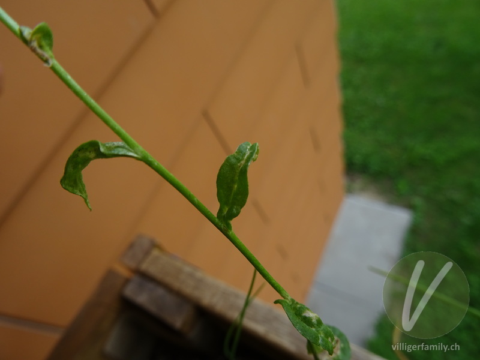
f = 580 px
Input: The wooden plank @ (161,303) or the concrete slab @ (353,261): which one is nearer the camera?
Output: That would be the wooden plank.
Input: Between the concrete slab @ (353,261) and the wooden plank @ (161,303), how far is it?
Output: Somewhere around 150.0 cm.
